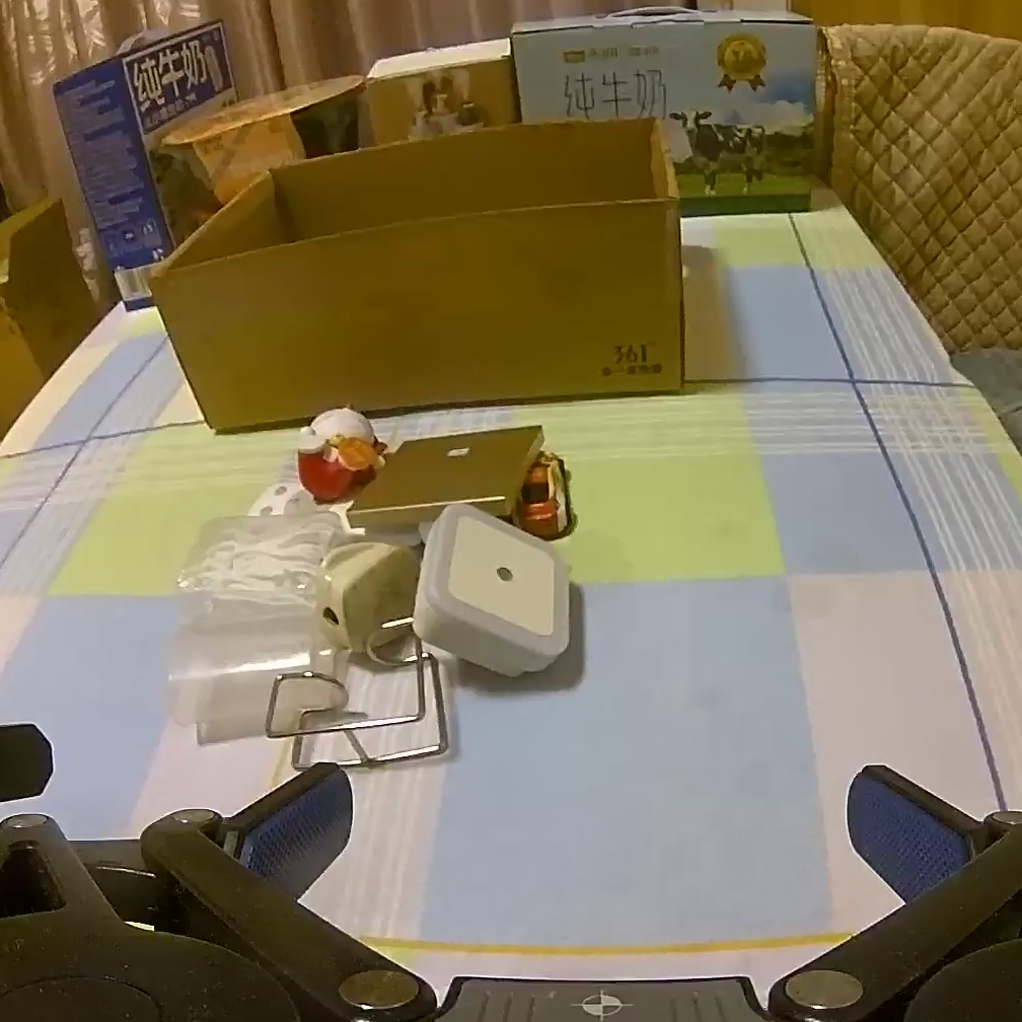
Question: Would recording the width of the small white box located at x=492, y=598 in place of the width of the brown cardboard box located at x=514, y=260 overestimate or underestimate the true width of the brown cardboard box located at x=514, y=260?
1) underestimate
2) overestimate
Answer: 1)

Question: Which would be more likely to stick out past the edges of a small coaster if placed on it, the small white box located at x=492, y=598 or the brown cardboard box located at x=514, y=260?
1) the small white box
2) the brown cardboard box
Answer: 2)

